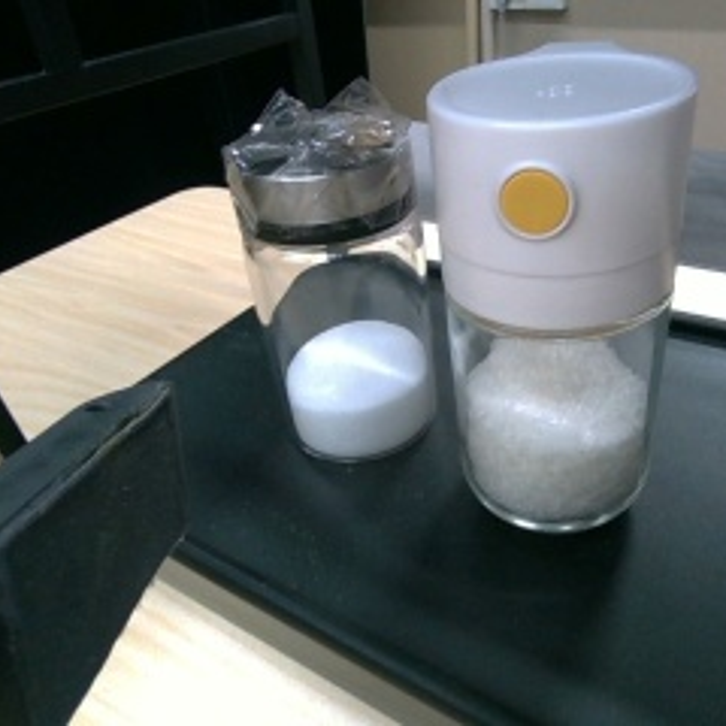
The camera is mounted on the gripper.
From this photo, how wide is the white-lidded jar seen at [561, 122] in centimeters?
5.5 centimeters
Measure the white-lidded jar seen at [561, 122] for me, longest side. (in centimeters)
13.7 centimeters
